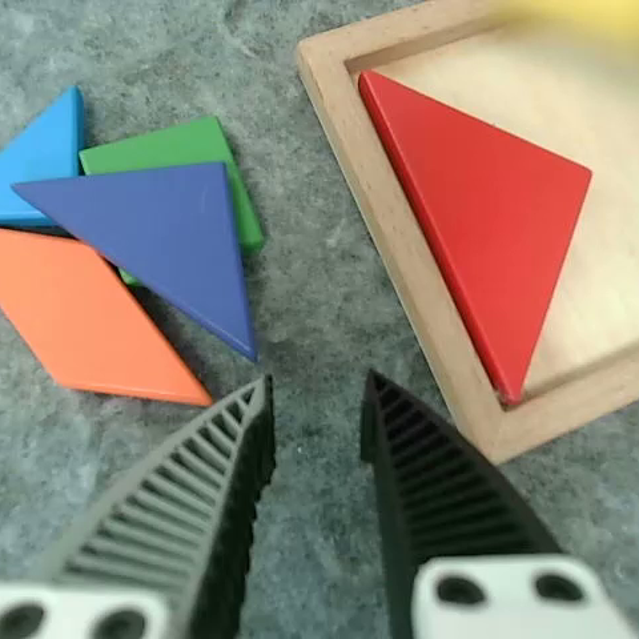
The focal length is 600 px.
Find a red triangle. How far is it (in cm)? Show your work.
Location: (479, 220)
Opposite edges: (428, 243), (590, 170)
Size in pixels = √((590 − 428)² + (243 − 170)²) = 178 px
Physical size ≈ 4.6 cm
Distance = focal length × physical size ÷ size in pixels = 600 × 4.6 ÷ 178 = 15.5 cm
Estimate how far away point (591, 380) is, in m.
0.144
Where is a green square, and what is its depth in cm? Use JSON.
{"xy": [173, 140], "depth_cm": 14.3}
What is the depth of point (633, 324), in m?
0.152
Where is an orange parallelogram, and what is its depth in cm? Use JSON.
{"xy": [67, 313], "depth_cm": 13.3}
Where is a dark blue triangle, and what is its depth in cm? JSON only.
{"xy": [160, 233], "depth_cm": 13.1}
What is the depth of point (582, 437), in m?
0.144
